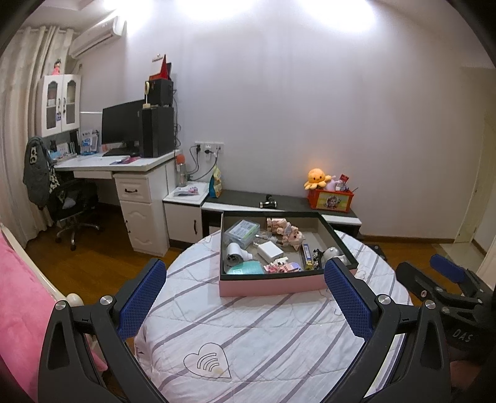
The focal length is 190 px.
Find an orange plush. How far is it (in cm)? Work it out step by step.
Location: (317, 178)
Edges: (307, 176), (324, 187)
Apparent span = sqrt((324 - 307)**2 + (187 - 176)**2) = 20 px
Physical span ~ 14.9 cm
Depth = focal length * physical span / apparent span = 190 * 14.9 / 20 = 141.6 cm
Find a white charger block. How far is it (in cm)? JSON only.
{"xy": [269, 251], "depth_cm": 41.7}
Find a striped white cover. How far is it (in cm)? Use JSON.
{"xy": [204, 347], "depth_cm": 22.3}
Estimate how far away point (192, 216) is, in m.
1.34
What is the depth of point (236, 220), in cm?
51.8
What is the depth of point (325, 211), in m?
1.35
